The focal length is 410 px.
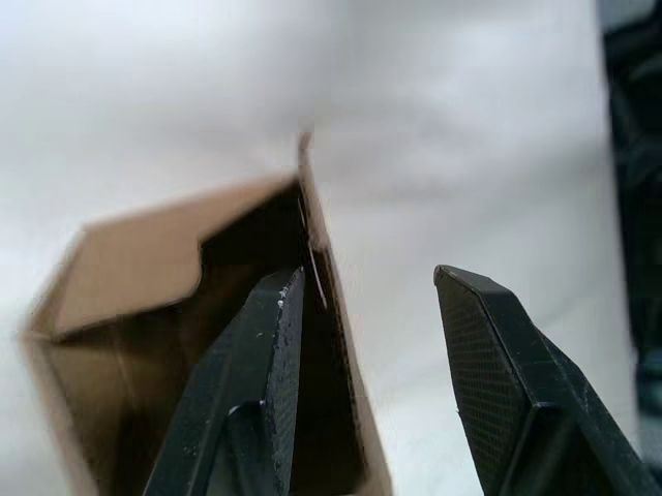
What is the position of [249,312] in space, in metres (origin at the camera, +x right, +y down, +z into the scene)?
(-0.014, 0.012, 0.072)

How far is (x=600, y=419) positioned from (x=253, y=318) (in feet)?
0.176

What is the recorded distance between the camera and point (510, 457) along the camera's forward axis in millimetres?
61

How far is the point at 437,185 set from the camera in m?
0.190

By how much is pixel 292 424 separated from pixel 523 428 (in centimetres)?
3.8

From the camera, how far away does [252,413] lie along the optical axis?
0.191 ft

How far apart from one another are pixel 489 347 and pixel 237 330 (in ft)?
0.138

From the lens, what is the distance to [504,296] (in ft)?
0.242

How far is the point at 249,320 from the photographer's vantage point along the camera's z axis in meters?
0.070

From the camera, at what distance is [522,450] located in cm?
5.9

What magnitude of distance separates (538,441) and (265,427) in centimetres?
4.0

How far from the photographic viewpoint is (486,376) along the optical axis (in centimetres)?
6.8

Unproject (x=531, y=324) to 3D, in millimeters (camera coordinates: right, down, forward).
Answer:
(33, 13, 68)

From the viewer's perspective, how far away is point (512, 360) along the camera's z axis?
6.2 centimetres

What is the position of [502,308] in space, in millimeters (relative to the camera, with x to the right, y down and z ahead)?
(30, 11, 71)

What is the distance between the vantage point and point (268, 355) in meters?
0.064
